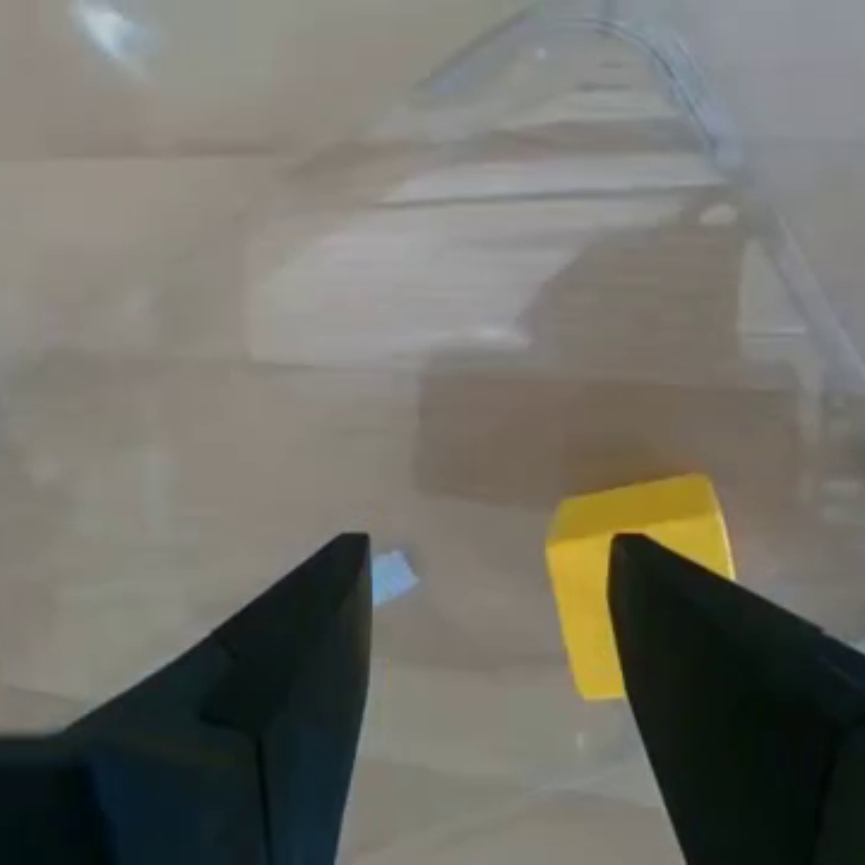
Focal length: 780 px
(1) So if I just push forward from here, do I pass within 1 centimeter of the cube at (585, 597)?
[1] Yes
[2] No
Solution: 2
